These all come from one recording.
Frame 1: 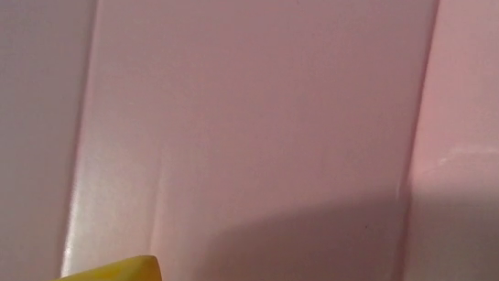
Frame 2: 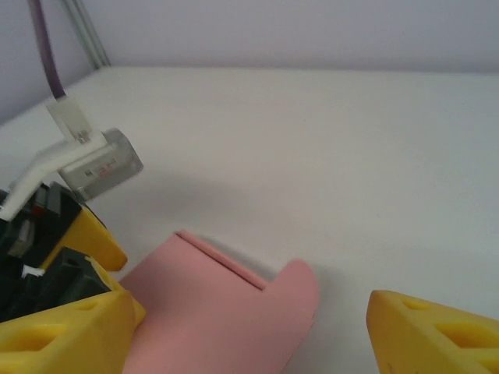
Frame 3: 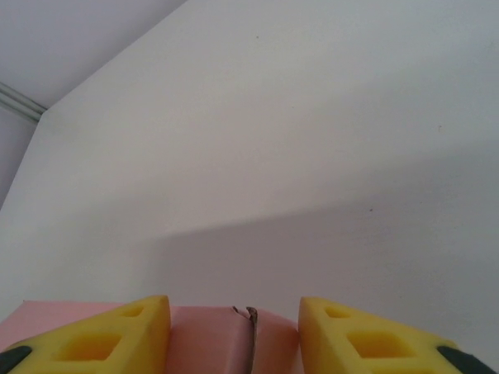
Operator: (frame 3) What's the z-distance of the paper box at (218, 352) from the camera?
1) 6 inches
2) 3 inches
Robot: 2
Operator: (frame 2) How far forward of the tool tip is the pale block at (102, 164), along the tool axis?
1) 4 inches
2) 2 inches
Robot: 1
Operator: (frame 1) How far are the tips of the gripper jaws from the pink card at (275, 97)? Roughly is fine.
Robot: 2 inches
